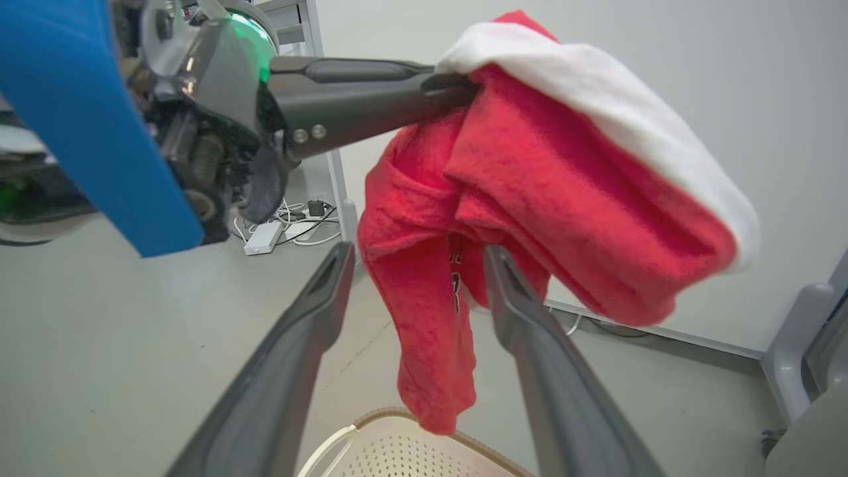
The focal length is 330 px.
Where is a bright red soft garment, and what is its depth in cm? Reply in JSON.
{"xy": [564, 171], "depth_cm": 9.0}
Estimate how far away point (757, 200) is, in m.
0.475
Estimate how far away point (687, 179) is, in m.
0.077
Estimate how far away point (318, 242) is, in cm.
121.7
